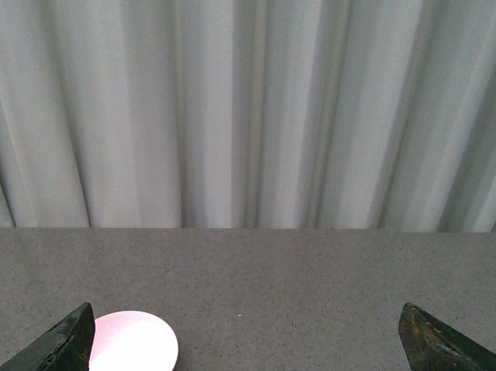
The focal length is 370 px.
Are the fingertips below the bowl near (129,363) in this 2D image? no
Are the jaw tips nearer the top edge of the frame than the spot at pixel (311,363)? yes
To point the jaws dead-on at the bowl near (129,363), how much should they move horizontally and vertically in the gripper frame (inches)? 4.0 to the left and 11.2 down
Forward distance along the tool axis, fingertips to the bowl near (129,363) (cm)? 22.2
